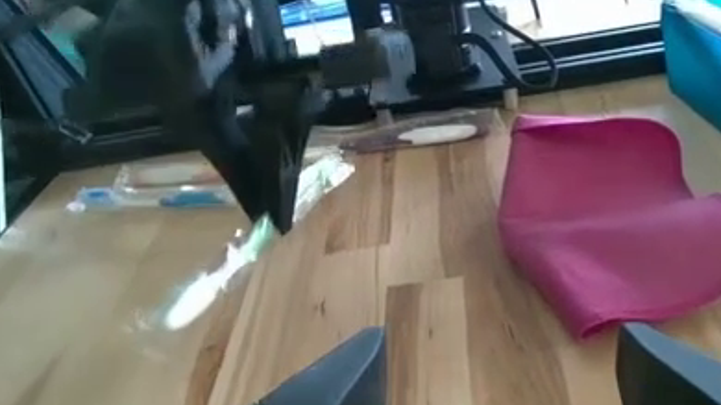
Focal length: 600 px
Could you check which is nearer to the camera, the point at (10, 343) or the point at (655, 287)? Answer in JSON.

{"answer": "point at (655, 287)"}

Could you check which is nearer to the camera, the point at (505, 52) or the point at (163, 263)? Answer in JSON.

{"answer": "point at (163, 263)"}

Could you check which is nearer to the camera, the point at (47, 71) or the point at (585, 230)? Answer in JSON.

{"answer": "point at (585, 230)"}

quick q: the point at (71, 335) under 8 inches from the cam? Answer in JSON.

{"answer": false}

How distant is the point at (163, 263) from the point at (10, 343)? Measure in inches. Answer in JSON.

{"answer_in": 3.8}

